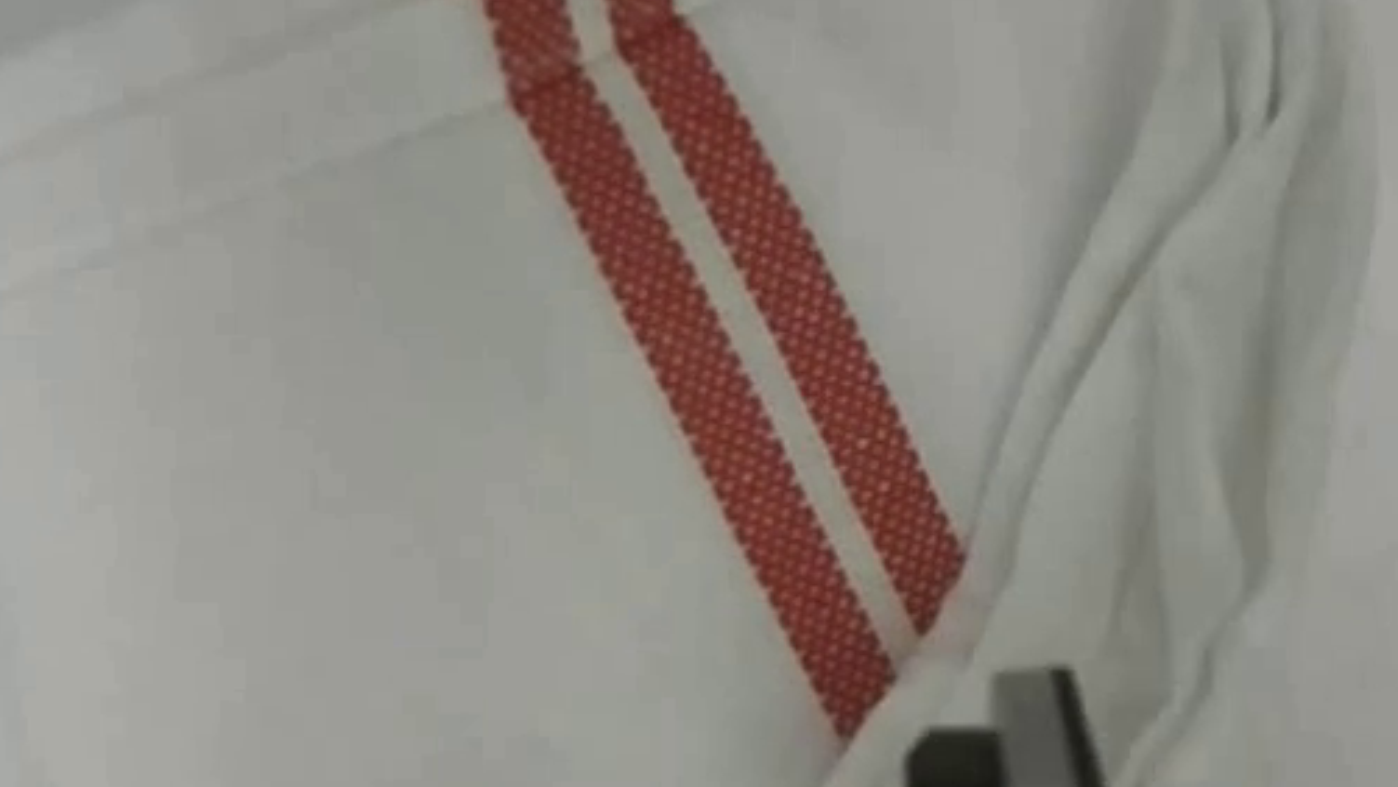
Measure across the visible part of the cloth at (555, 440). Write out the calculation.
Real size ≈ 18.4 cm
Opposite edges: (9, 724), (1349, 29)
Size in the image = √((1349 - 9)² + (724 - 29)²) = 1510 px
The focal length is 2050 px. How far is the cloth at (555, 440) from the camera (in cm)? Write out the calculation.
Depth = focal length · real size / size in the image = 2050 · 18.4 / 1510 = 25.0 cm
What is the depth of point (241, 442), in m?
0.240
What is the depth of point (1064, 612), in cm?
25.4
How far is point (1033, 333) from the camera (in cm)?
25.8
